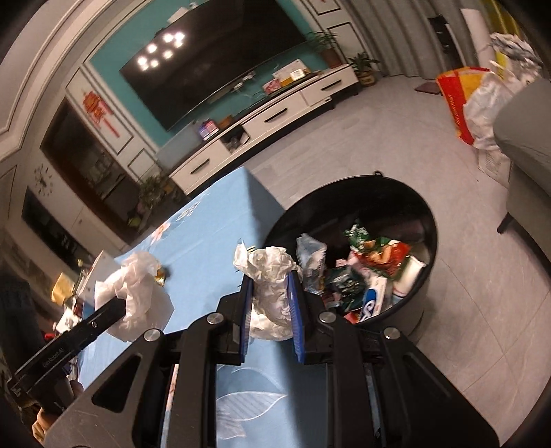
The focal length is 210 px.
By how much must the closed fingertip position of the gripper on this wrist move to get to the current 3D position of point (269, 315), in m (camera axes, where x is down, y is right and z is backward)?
(0.014, -0.003, 0.019)

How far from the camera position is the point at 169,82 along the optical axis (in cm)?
151.2

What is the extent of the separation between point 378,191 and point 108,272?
2.613 feet

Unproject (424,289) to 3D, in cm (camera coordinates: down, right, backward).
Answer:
(6.3, 14.6, -15.9)

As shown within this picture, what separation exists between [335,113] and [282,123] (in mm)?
487

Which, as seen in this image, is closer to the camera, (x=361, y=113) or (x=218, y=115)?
(x=361, y=113)

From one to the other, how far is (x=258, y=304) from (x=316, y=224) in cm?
23.4

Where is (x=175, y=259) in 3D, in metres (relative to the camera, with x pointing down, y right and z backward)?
(0.079, -0.221, -0.443)

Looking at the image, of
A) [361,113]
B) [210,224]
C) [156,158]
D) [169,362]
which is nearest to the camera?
[169,362]

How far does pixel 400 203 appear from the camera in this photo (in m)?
0.238

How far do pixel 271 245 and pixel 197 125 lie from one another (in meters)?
1.875

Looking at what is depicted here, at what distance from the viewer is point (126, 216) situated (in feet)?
9.329

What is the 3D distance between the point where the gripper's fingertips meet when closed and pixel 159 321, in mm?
124

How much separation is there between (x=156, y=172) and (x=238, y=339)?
7.996 ft

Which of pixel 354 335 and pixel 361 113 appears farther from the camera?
pixel 361 113

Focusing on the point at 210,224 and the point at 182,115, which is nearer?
the point at 210,224

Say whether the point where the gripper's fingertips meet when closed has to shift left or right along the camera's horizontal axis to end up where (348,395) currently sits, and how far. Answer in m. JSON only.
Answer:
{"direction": "right", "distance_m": 0.019}

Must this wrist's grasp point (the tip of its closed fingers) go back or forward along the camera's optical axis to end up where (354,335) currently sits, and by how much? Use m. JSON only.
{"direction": "back", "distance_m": 0.065}

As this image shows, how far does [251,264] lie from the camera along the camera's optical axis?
0.373 ft

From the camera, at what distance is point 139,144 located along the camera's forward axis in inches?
72.12

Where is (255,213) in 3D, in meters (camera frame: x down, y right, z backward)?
(-0.020, -0.032, -0.398)

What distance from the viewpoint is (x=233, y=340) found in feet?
0.229

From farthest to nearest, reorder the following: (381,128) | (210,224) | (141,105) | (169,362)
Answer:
(141,105), (381,128), (210,224), (169,362)

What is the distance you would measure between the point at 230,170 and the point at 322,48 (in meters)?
1.612

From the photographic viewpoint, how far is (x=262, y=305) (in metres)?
0.112

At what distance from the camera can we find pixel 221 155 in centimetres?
181.3

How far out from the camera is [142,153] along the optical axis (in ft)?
6.217
